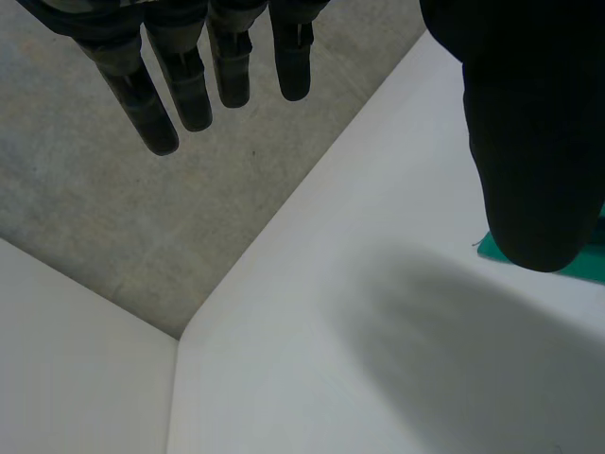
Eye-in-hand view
point [327, 212] distance from viewpoint ... 52.1 cm
point [140, 249] distance from viewpoint ... 64.5 cm
point [4, 253] distance from viewpoint ... 55.6 cm
